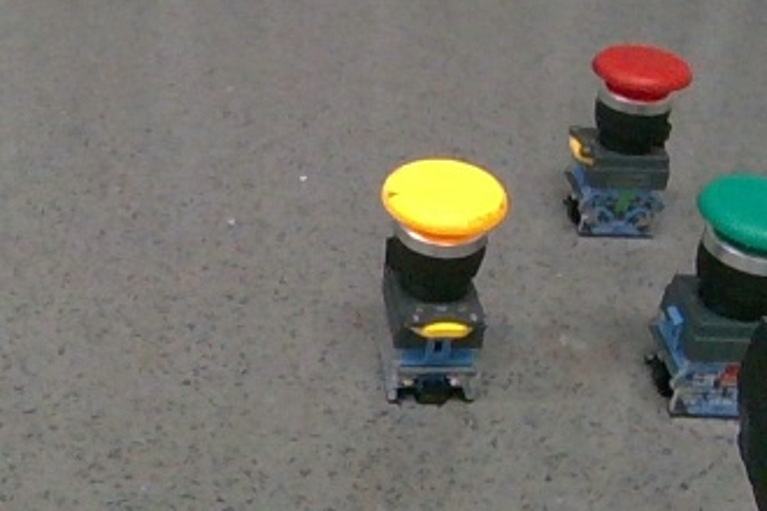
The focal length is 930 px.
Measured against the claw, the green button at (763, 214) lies right.
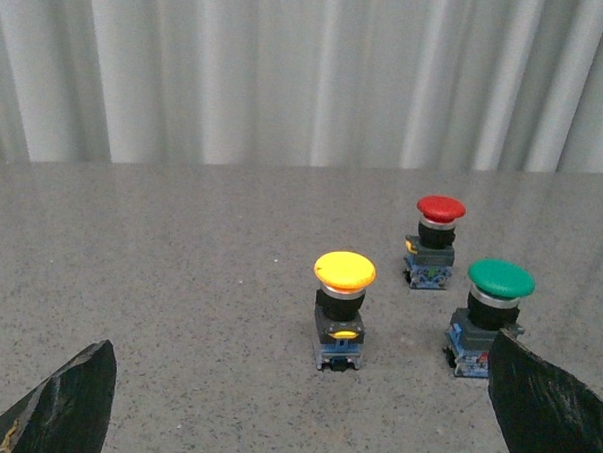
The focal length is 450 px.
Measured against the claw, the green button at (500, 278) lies right.
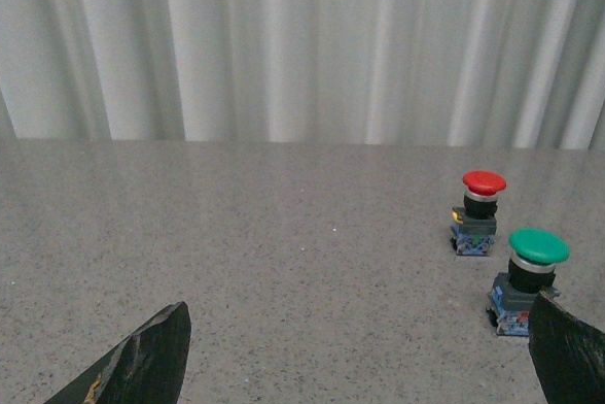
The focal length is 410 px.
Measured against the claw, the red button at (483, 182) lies right.
